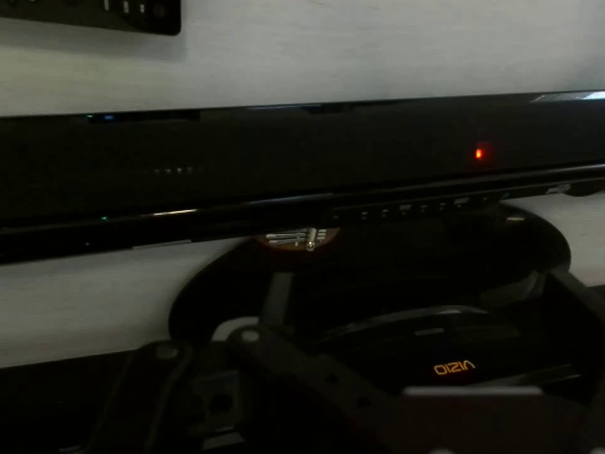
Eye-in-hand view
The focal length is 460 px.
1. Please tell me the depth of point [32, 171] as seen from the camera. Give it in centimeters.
24.8 centimeters
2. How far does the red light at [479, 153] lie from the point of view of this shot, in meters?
0.296 meters
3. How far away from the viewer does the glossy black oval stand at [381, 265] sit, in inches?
16.3 inches
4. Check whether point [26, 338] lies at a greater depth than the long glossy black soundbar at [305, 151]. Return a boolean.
True
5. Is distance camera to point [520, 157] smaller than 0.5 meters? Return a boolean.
True
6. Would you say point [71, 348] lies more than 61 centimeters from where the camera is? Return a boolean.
False
